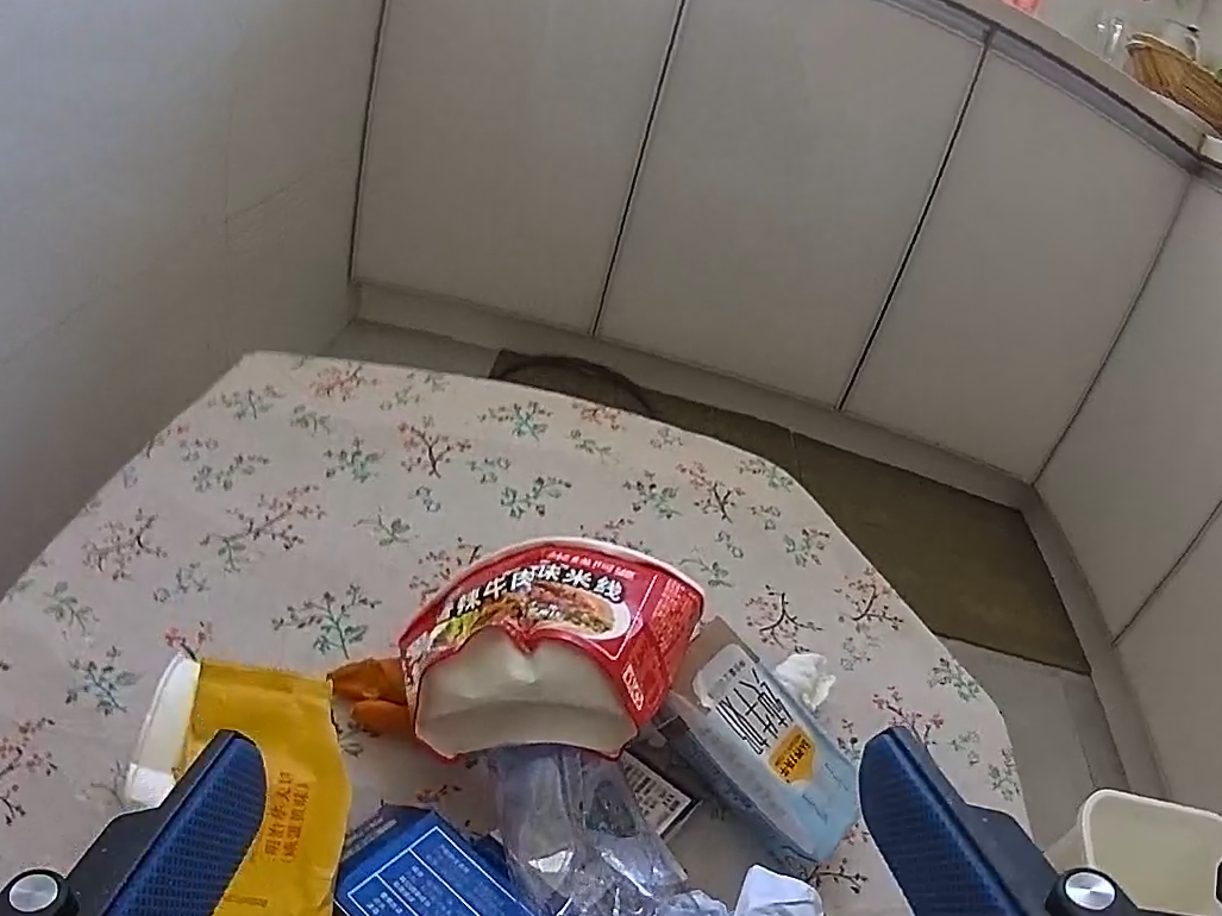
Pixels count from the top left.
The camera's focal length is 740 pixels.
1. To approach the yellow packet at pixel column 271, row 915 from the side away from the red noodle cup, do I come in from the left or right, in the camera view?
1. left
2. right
1. left
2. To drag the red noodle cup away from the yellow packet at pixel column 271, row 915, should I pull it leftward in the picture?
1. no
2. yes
1. no
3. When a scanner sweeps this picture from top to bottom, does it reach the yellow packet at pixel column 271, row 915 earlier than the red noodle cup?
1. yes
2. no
2. no
